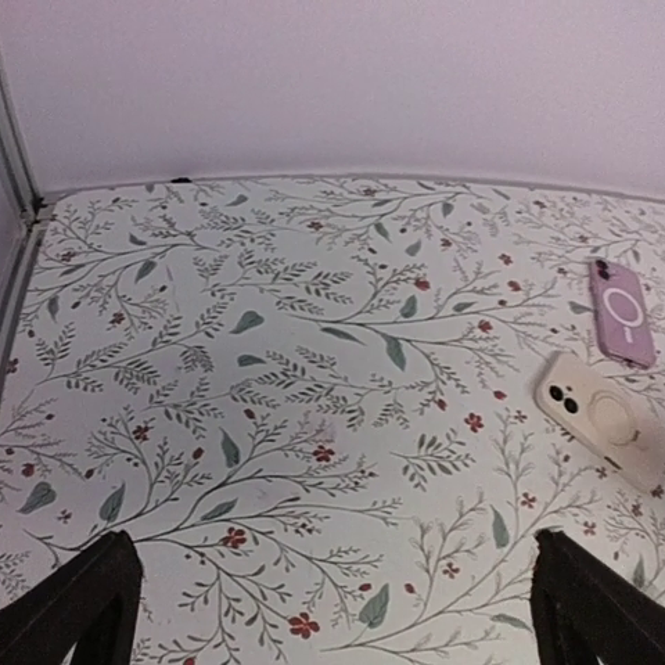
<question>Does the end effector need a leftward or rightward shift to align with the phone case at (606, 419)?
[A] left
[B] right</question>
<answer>B</answer>
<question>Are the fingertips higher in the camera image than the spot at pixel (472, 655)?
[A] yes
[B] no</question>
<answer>A</answer>
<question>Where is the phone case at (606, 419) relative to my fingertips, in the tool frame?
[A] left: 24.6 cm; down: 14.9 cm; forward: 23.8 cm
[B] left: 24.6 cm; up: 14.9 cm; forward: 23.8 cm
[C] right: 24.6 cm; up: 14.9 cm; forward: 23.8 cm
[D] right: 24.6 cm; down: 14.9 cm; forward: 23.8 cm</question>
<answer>D</answer>
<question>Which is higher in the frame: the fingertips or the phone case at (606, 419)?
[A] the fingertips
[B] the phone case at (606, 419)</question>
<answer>B</answer>
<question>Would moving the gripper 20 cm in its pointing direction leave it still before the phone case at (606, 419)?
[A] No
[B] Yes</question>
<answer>B</answer>
